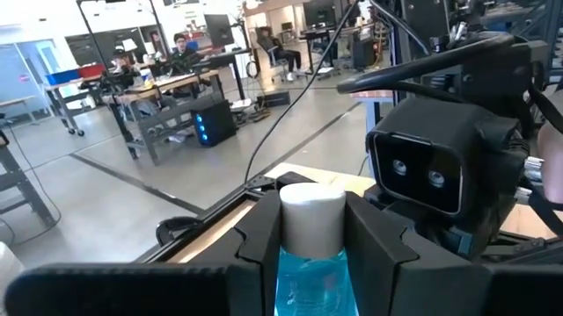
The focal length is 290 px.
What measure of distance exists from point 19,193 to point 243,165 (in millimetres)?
2120

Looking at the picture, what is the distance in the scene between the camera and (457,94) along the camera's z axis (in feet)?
0.542

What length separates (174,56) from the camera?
11.393 ft

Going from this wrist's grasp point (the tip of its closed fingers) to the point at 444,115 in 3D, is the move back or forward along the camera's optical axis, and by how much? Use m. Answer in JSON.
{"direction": "forward", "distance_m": 0.024}

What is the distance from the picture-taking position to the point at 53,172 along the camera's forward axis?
3.566 m

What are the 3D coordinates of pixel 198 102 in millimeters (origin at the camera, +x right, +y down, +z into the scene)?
(-1041, -715, 3482)

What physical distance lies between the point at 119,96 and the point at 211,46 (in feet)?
4.757

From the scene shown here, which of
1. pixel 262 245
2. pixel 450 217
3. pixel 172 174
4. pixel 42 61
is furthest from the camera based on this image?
pixel 42 61

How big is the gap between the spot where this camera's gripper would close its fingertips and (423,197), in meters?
0.069

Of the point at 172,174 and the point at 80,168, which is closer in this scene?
the point at 172,174

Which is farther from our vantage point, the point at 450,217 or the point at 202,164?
the point at 202,164

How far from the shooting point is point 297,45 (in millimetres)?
5126

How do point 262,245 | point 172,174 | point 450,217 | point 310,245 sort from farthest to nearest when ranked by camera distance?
point 172,174 > point 450,217 > point 310,245 > point 262,245

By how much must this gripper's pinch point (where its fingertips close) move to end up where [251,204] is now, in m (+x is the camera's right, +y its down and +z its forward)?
(-0.084, 0.083, 0.543)

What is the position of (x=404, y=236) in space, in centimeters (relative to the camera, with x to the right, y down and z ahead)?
(3.0, 1.9, 7.1)

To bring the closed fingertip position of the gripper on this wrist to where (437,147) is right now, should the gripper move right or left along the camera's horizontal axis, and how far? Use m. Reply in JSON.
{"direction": "right", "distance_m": 0.058}

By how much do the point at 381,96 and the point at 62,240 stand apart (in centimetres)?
252.0

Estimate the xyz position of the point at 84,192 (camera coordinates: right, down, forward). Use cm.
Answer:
(-206.0, 33.3, 291.5)

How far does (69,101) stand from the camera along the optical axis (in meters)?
3.945

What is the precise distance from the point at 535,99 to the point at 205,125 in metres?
3.353

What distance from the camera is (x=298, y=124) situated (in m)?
3.625

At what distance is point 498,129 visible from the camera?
12.3 centimetres

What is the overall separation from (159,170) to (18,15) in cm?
308.0

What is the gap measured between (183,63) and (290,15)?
8.102 ft

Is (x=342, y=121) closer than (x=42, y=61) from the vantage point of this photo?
Yes

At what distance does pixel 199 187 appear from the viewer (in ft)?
8.557

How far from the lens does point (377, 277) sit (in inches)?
2.84
